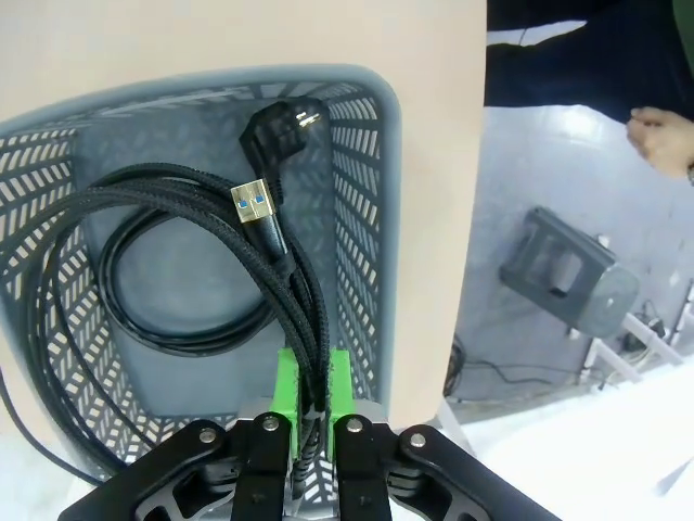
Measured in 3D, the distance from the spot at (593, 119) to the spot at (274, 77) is 154.1 centimetres.
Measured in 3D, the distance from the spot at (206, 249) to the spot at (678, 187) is 213.1 centimetres.
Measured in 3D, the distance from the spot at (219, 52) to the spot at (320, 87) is 11.1 centimetres.
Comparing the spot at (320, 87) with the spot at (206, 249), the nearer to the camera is the spot at (320, 87).
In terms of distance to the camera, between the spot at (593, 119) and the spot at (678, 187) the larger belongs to the spot at (678, 187).
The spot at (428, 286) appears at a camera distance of 35.1 centimetres.
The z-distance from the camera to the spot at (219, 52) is 23.9 centimetres.
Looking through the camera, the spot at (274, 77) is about 14.6 centimetres away.
